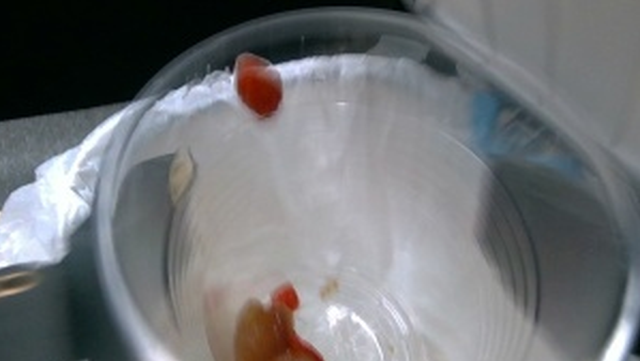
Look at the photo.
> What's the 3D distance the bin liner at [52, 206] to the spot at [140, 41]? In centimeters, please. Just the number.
99.4
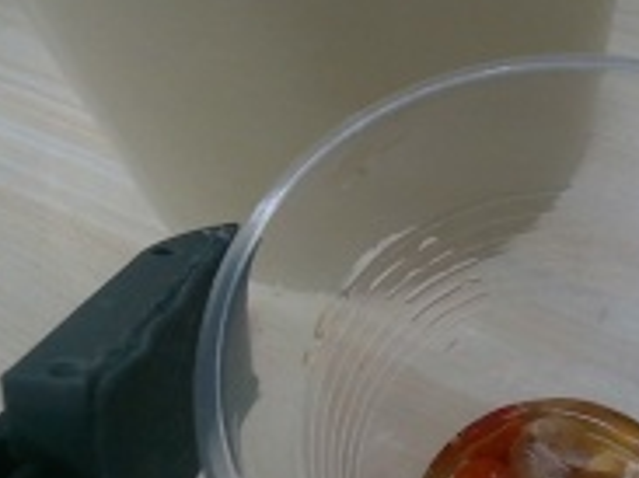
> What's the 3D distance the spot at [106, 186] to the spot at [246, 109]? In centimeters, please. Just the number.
9.8
